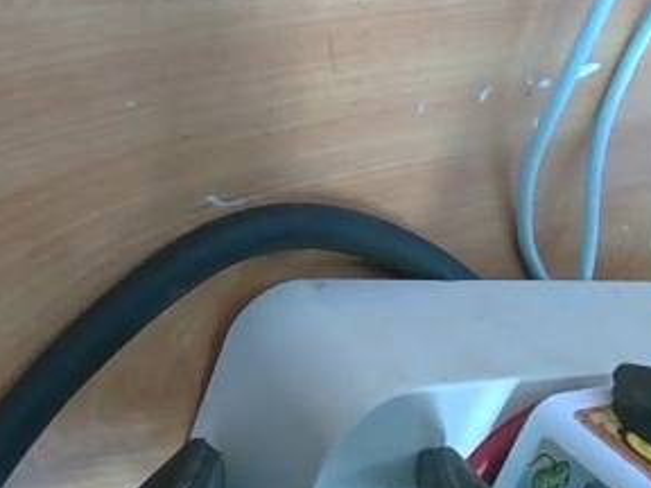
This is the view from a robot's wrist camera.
Not the pixel distance, the real one: how far is the spot at x=261, y=177 from the spot at x=575, y=150?
A straight line from the spot at x=261, y=177 to the spot at x=575, y=150 would be 77 millimetres long.
Not the pixel distance, the real one: how far is the spot at x=19, y=378 from the spot at x=487, y=154?
A straight line from the spot at x=19, y=378 to the spot at x=487, y=154 would be 89 millimetres long.
Not the pixel distance, the real one: how far is the spot at x=39, y=53 from the spot at x=496, y=423?
A straight line from the spot at x=39, y=53 to the spot at x=496, y=423 would be 84 millimetres long.
What's farther from the viewpoint: the spot at x=584, y=371 or the spot at x=19, y=378?
Depth comparison of the spot at x=584, y=371 and the spot at x=19, y=378: the farther is the spot at x=584, y=371.
Pick the nearer of the spot at x=575, y=150 and the spot at x=261, y=177.
From the camera's viewpoint, the closer of the spot at x=575, y=150 and the spot at x=261, y=177 is the spot at x=261, y=177.
Is the spot at x=496, y=423 nearer the camera than the spot at x=39, y=53 is? Return a boolean.
false
Can you tell how far the spot at x=487, y=154 is from the camera?
Relative to the camera, the spot at x=487, y=154 sits at a depth of 174 millimetres.
